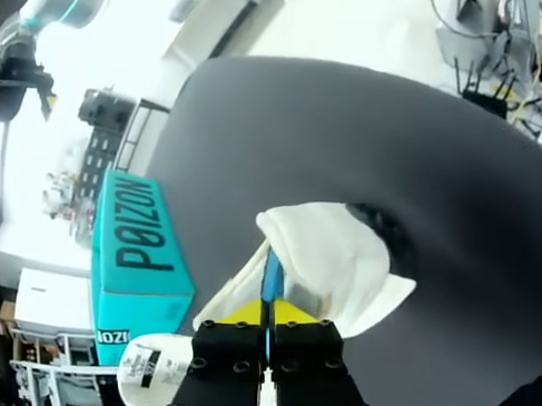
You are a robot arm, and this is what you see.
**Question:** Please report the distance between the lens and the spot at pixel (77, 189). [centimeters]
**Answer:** ~206.1 centimeters.

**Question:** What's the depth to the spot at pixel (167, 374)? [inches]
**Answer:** ~4.9 inches.

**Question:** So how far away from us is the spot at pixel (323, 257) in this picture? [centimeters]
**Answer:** ~11.4 centimeters.

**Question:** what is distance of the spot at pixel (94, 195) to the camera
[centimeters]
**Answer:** ~223.0 centimeters.

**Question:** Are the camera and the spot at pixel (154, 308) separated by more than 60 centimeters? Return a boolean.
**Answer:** False

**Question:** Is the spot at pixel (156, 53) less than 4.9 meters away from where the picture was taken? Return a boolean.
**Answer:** True

